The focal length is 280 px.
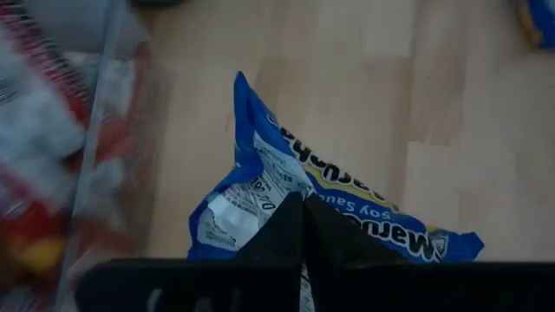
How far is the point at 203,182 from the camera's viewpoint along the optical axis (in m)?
0.231

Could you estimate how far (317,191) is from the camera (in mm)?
108

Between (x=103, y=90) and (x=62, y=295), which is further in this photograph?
(x=103, y=90)

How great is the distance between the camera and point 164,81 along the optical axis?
248mm

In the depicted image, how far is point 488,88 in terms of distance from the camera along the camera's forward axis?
242mm

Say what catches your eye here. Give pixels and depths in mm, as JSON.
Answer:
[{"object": "packet", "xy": [286, 181], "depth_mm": 113}]

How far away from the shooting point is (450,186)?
22.7 cm

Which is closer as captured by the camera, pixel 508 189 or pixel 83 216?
pixel 83 216

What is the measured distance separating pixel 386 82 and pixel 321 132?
73 millimetres

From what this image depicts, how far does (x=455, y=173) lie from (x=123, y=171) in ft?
0.861

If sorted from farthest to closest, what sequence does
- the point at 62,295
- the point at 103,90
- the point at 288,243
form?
the point at 103,90 → the point at 62,295 → the point at 288,243

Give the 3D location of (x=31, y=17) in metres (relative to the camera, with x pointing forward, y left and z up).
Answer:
(0.176, 0.156, 0.089)

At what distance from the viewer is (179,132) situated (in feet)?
0.784

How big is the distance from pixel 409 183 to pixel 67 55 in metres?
0.270

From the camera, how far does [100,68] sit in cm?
20.2

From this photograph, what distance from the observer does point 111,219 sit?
0.643 ft

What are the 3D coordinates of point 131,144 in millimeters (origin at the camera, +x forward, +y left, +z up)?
(217, 115, 11)

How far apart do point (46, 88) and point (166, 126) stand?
0.276ft
